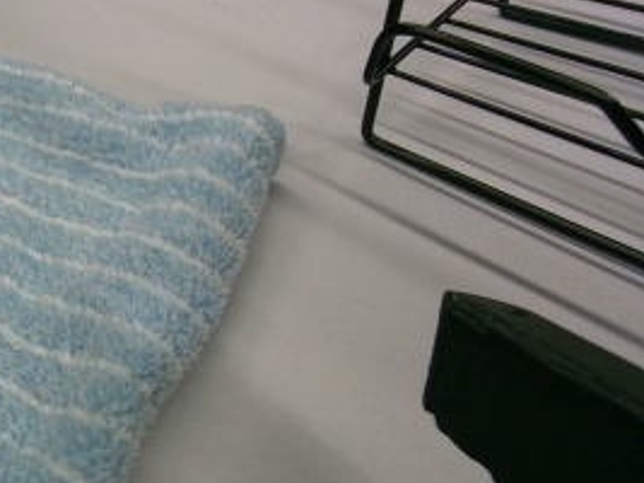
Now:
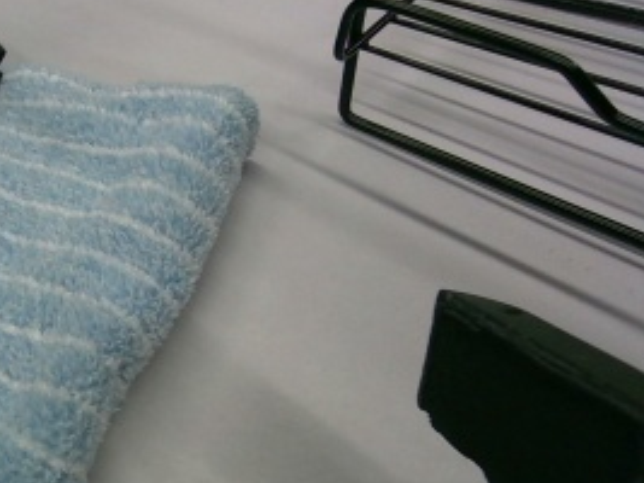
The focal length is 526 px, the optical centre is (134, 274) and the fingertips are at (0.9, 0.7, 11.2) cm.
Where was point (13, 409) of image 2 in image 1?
[44, 434]
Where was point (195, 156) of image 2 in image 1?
[226, 178]
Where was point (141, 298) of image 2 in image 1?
[174, 322]
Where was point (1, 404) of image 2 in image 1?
[31, 428]
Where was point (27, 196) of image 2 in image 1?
[52, 213]
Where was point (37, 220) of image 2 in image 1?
[63, 239]
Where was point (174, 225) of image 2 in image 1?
[206, 248]
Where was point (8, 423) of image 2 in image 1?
[41, 449]
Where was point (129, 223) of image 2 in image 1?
[160, 245]
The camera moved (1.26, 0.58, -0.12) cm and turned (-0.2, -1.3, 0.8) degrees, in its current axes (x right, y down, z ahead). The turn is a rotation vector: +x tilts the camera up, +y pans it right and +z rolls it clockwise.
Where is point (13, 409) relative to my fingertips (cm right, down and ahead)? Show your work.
Same point in image 1: (44, 434)
Lens distortion: small
With the camera's turn undone = (44, 434) rotated by (0.2, 1.3, -0.8) degrees = (59, 433)
Shift in x = 59 - 13 = 46 px
Pixels from centre = 59 - 134 = -75 px
Depth = (focal length · move right - pixels from centre · move ahead) / shift = (526 · 1.26 - (-75) · (-0.12)) / 46 = (662.76 - 9) / 46 = 653.76 / 46 = 14.2 cm
Right of the camera = (x - centre x) · depth / focal length = (13 - 134) · 14.2 / 526 = -3.3 cm
Down from the camera = (y - centre y) · depth / focal length = (409 - 274) · 14.2 / 526 = 3.6 cm
Offset = (right, down, depth) - fingertips = (-3.3, 3.6, 14.2) - (0.9, 0.7, 11.2) = (-4.2, 2.9, 3.0) cm
Between the fingers? no
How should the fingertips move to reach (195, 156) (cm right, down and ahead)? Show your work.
Same point in image 1: (226, 178)
Lens distortion: small
With the camera's turn undone = (226, 178) rotated by (0.2, 1.3, -0.8) degrees = (237, 174)
Shift in x = 237 - 195 = 42 px
Pixels from centre = 237 - 134 = 103 px
Depth = (focal length · move right - pixels from centre · move ahead) / shift = (526 · 1.26 - 103 · (-0.12)) / 42 = (662.76 - (-12.36)) / 42 = 675.12 / 42 = 16.1 cm
Right of the camera = (x - centre x) · depth / focal length = (195 - 134) · 16.1 / 526 = 1.9 cm
Down from the camera = (y - centre y) · depth / focal length = (156 - 274) · 16.1 / 526 = -3.6 cm
Offset = (right, down, depth) - fingertips = (1.9, -3.6, 16.1) - (0.9, 0.7, 11.2) = (1.0, -4.3, 4.9) cm
Between the fingers? no
